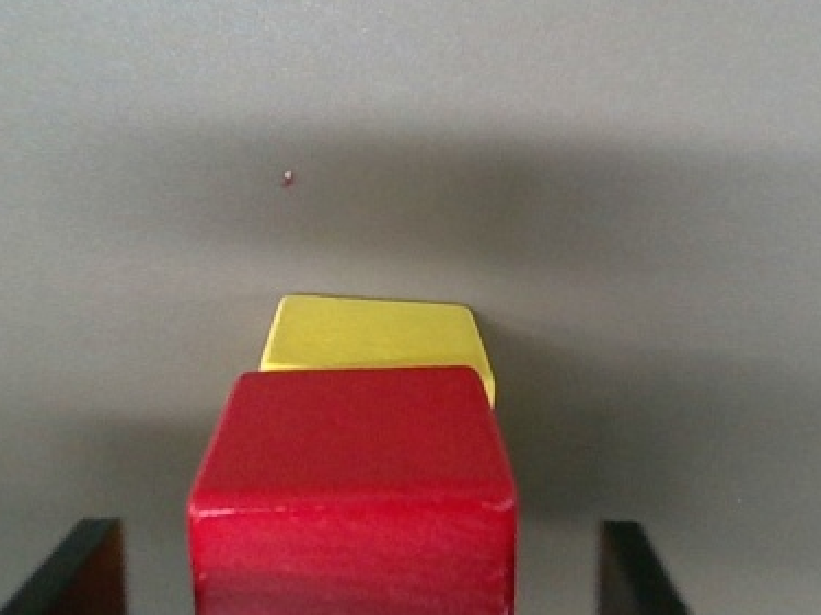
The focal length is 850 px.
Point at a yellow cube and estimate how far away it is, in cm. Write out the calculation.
Pixel: (373, 338)
Endpoints: (272, 324), (486, 357)
Size in the image = √((486 - 272)² + (357 - 324)²) = 217 px
True size ≈ 5.0 cm
Depth = focal length × true size / size in the image = 850 × 5.0 / 217 = 19.6 cm
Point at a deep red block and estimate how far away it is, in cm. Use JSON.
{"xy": [353, 565], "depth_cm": 12.2}
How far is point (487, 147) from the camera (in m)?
0.209
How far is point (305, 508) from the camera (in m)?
0.120
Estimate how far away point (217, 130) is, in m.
0.205
